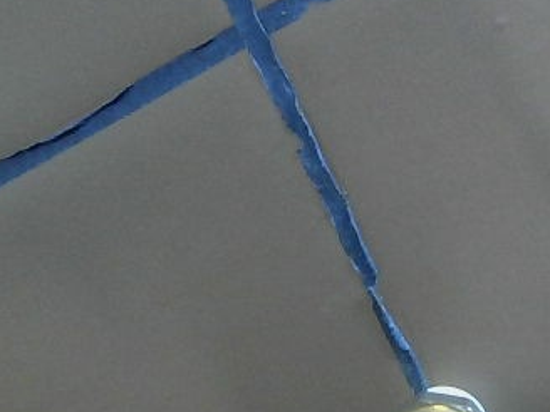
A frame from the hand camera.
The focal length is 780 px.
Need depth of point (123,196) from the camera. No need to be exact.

312 millimeters

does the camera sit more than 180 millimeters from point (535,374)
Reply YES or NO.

YES

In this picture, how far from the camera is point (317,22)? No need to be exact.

283 millimeters

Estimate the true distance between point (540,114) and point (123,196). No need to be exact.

161 millimeters

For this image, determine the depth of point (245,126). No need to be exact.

294 millimeters

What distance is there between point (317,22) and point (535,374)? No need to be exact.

150 millimeters

